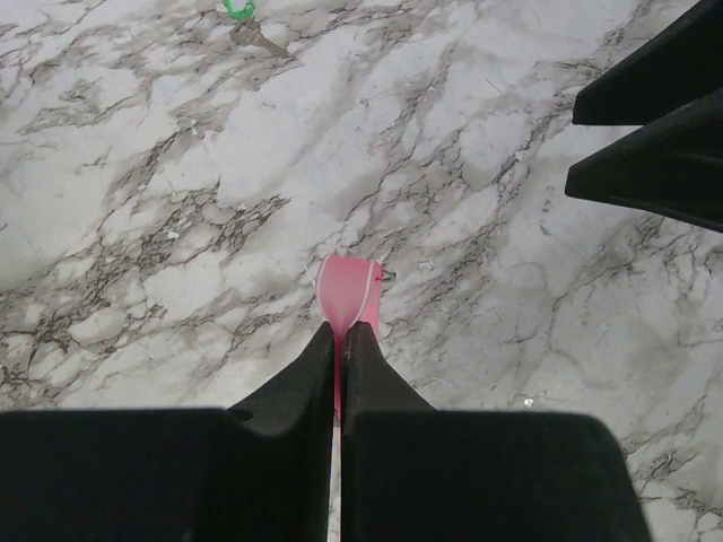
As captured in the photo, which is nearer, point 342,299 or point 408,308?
point 342,299

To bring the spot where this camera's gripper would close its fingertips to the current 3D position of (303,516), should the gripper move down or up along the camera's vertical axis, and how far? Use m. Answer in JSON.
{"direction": "down", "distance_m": 0.017}

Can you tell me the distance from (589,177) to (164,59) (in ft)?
1.160

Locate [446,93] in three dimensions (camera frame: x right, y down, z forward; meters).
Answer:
(0.068, -0.154, 0.369)

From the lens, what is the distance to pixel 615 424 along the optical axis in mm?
318

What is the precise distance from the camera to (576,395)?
0.321m

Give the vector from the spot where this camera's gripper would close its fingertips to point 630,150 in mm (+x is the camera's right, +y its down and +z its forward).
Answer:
(98, -62, 2)

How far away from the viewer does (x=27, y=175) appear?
34.0 centimetres

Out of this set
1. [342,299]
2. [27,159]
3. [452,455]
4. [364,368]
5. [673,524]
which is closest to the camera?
[452,455]

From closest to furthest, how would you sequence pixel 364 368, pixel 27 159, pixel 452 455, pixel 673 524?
pixel 452 455 < pixel 364 368 < pixel 673 524 < pixel 27 159

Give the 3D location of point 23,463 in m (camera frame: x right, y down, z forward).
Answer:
(-0.024, 0.013, 0.031)

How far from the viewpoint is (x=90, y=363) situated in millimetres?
312

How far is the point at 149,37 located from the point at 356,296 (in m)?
0.358

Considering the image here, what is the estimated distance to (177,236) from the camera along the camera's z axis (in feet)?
1.096

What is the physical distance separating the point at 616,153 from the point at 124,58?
38.3cm

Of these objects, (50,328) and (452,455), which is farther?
(50,328)

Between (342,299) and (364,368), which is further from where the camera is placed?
(342,299)

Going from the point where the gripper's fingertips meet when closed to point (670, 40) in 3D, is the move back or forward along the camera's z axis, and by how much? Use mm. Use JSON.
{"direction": "forward", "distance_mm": 22}

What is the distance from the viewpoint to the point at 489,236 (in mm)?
344

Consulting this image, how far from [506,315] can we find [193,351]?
231mm

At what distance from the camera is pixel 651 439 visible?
0.316m

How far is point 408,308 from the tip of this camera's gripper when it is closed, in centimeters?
18.4

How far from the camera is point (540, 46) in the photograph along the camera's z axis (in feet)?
1.255

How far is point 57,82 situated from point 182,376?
263 millimetres

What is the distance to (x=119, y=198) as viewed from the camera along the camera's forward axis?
1.111 ft

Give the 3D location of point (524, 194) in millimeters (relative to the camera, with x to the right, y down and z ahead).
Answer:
(127, -66, 352)

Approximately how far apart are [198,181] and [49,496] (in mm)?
345
